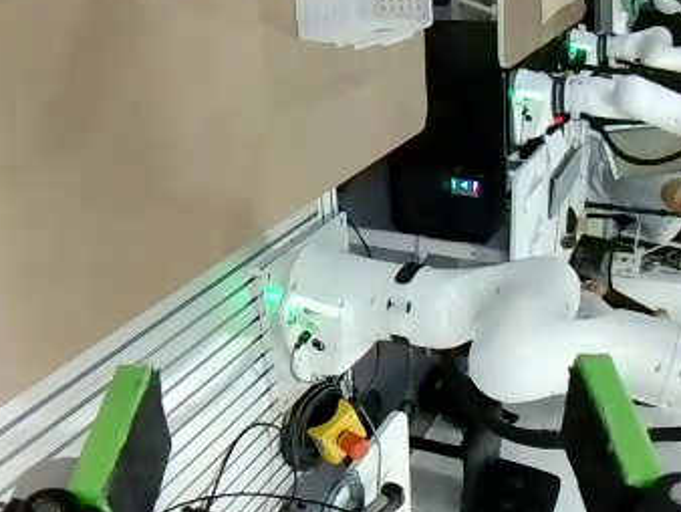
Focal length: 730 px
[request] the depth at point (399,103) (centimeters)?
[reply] 99
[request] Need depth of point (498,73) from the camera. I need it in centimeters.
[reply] 253
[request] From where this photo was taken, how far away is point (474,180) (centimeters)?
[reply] 279
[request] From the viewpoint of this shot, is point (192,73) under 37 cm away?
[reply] No.
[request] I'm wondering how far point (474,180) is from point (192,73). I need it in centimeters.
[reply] 228
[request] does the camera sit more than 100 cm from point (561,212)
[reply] Yes.
